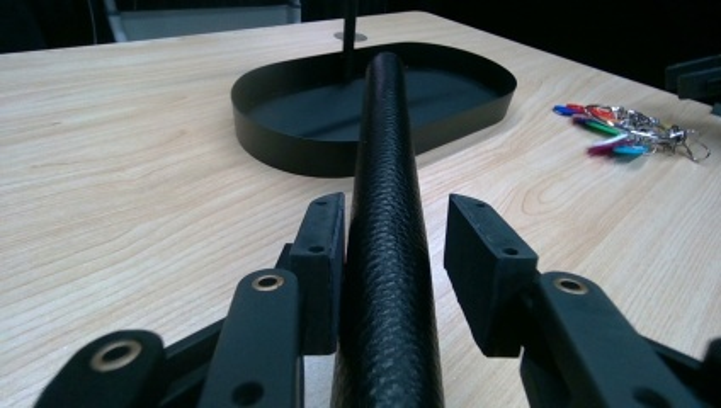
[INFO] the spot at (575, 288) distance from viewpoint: 69 mm
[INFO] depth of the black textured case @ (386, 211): 103 mm
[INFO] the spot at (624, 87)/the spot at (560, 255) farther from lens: the spot at (624, 87)
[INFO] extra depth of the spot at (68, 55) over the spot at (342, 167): 124 mm
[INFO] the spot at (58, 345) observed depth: 154 mm
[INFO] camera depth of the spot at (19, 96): 310 mm
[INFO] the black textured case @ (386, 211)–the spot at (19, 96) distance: 373 mm
